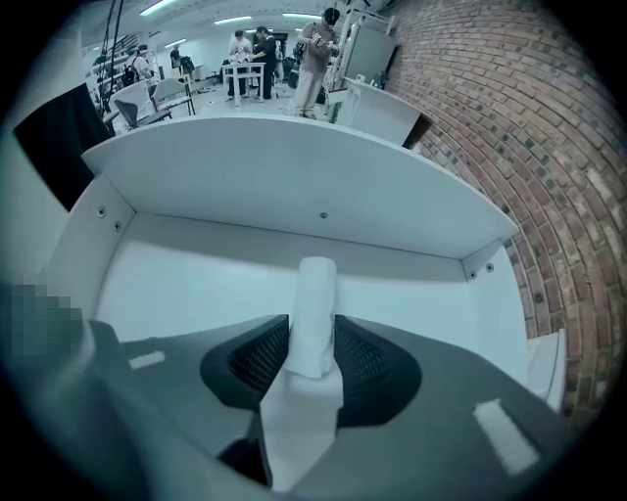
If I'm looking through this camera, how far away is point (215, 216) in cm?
15.2

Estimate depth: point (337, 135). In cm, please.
7.6

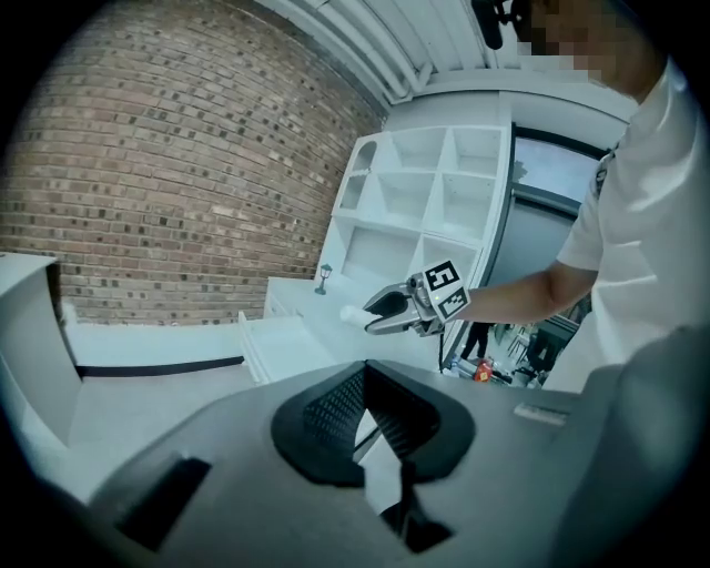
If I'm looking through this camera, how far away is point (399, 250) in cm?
116.2

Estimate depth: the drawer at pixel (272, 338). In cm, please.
65.9

